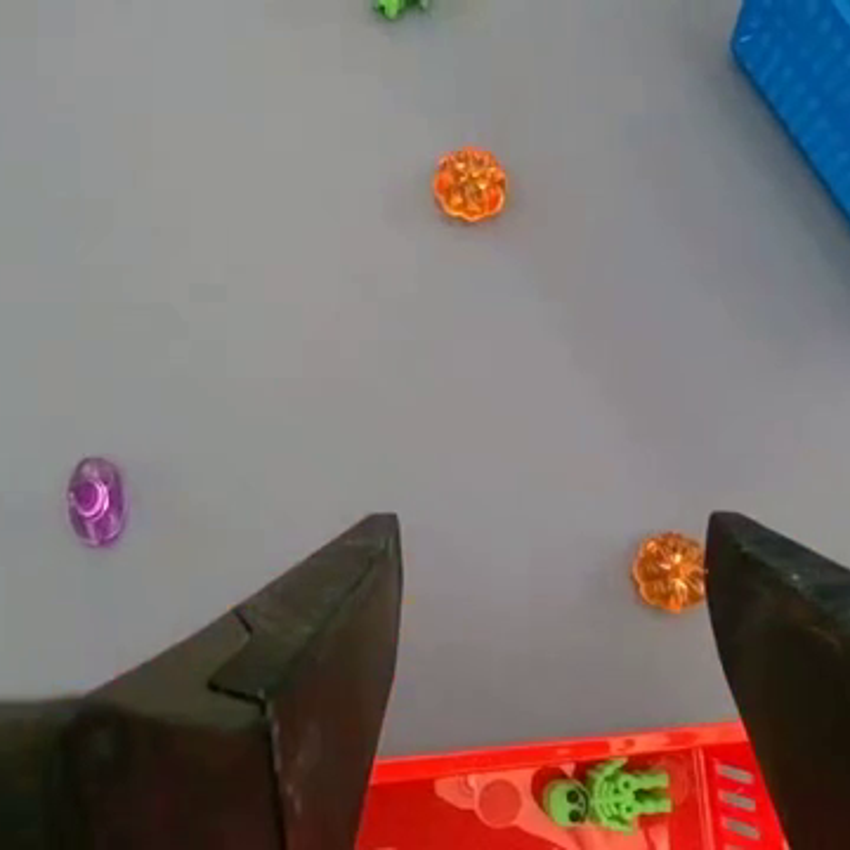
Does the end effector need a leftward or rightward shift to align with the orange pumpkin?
right
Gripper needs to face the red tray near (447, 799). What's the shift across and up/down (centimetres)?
left: 2.2 cm, then down: 11.3 cm
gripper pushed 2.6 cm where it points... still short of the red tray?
yes
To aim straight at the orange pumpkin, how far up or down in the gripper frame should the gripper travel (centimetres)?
down: 6.9 cm
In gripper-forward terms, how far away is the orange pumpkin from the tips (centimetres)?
about 10.5 cm
